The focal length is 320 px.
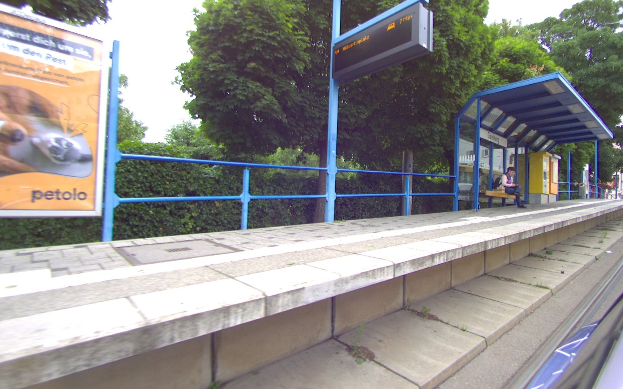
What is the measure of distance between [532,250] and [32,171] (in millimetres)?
8510

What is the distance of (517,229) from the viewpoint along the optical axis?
4.36 metres

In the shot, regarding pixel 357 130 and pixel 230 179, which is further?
pixel 357 130

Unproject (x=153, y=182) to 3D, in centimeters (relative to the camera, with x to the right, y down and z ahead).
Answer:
(-300, -17, 629)

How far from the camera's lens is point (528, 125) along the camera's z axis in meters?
11.8

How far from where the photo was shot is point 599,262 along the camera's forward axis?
659cm

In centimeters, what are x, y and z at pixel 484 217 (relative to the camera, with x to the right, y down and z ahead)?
(337, 49, 613)

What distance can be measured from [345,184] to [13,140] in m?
8.27

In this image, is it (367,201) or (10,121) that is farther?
(367,201)

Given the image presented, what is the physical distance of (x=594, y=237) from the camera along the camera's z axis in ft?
30.1

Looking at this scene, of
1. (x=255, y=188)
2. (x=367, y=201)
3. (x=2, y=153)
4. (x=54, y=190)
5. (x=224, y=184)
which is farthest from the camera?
(x=367, y=201)

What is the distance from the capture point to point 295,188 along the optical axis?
29.1ft

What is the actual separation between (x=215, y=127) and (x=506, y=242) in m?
5.90

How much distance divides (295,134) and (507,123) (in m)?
8.19

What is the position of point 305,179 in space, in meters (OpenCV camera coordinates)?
(-0.06, -0.31, 9.39)

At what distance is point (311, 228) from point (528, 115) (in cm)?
981

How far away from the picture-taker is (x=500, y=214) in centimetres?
680

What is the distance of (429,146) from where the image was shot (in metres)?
9.22

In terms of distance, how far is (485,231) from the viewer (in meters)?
4.13

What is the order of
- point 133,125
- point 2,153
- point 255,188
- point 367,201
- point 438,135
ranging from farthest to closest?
point 133,125, point 367,201, point 438,135, point 255,188, point 2,153

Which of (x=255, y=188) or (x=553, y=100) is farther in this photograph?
(x=553, y=100)

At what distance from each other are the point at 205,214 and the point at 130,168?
172cm

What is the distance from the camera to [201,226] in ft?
23.4
